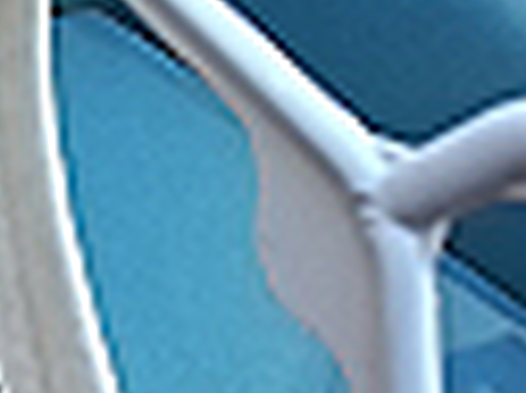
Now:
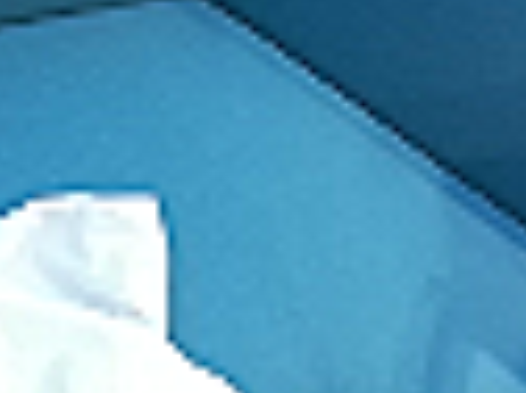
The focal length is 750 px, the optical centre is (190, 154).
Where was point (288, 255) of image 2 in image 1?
[180, 286]
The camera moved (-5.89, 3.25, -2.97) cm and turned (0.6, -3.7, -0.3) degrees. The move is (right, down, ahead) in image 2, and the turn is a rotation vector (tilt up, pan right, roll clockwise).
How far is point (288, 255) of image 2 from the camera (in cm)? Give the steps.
Match in image 1: (180, 286)
Lens distortion: small
With the camera's turn undone = (180, 286) rotated by (-0.6, 3.7, 0.3) degrees = (228, 294)
Shift in x = 228 - 288 = -60 px
Pixels from centre = 228 - 190 = 38 px
Depth = (focal length * move right - pixels from centre * move ahead) / shift = (750 * (-5.89) - 38 * (-2.97)) / (-60) = (-4417.5 - (-112.86)) / (-60) = -4304.64 / (-60) = 71.7 cm
